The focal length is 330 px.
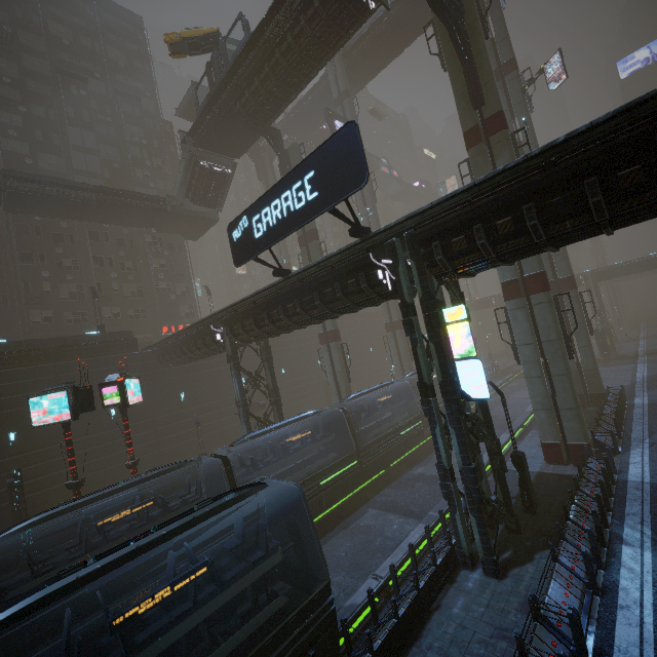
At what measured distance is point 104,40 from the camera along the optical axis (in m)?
43.8

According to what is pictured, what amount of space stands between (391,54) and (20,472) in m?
52.1

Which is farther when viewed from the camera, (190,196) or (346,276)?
(190,196)

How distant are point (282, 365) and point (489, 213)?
109ft

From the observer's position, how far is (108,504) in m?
13.4

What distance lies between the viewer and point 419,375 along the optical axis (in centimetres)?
1202

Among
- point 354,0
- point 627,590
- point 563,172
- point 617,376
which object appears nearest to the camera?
point 563,172

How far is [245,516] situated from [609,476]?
53.7ft

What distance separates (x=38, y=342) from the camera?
25.1 metres

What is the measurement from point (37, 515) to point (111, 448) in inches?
683

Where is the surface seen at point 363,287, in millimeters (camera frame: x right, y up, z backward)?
(1381, 1582, -12812)

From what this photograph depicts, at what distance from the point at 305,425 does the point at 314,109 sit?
42289 mm

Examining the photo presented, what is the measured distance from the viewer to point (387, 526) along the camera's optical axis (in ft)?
56.4

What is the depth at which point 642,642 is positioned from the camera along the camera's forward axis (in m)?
7.98

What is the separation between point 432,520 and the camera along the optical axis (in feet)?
50.9

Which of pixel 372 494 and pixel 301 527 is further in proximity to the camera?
pixel 372 494

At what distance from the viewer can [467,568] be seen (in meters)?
11.5

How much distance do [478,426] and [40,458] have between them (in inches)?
1138

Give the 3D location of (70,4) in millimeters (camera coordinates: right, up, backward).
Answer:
(-32764, 41101, -41688)

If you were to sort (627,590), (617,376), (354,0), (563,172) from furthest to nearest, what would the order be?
(617,376) → (354,0) → (627,590) → (563,172)

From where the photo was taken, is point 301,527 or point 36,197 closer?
point 301,527

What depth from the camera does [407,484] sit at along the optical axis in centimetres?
2153

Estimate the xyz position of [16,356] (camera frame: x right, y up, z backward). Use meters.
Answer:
(-22.84, -2.07, -24.08)
